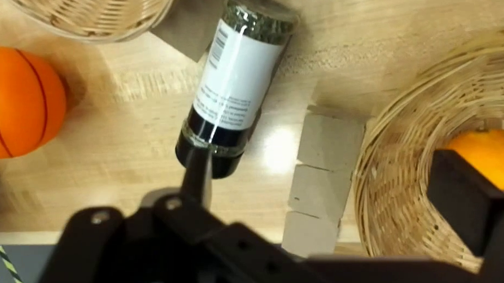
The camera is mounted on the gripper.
Q1. To push the orange fruit at (498, 153) off the farther of the photo's left and right edges, which side of it do I poke, right or left?
1: right
2: left
A1. 1

Q2. After a vertical flip of this frame, where would the orange fruit at (498, 153) appear: right or left?
1: left
2: right
A2. 2

